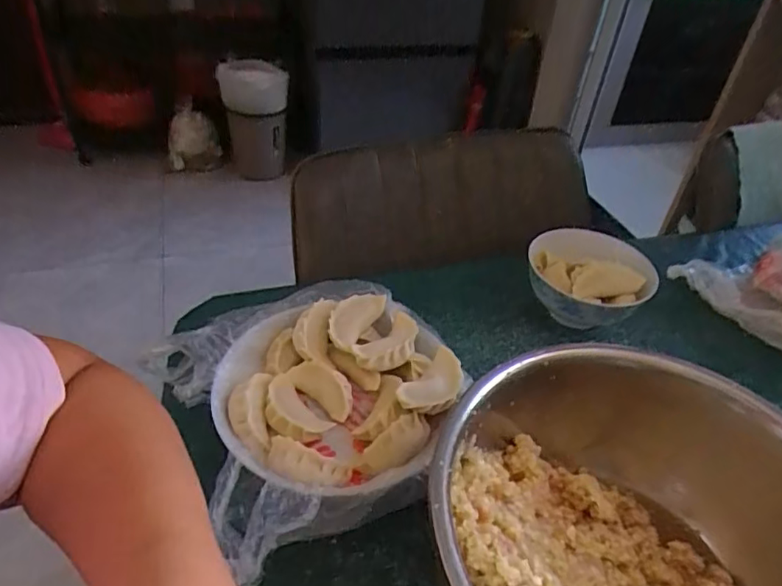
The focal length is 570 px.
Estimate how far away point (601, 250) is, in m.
0.544
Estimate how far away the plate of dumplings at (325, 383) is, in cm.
45.8
